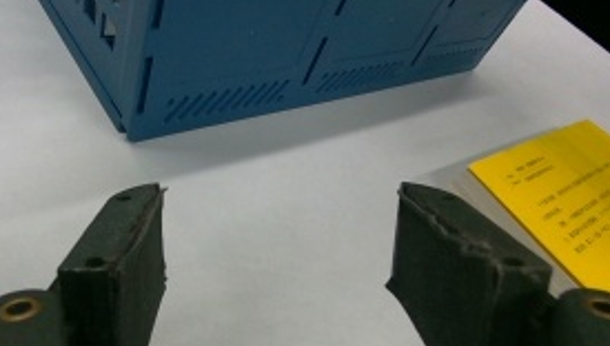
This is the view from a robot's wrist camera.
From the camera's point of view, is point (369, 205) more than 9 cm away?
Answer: Yes
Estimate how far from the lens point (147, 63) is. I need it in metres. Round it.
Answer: ~0.16 m
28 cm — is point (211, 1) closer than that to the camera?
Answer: Yes
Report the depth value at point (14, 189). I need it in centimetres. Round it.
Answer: ~15 cm
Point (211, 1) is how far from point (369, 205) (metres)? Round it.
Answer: ~0.11 m
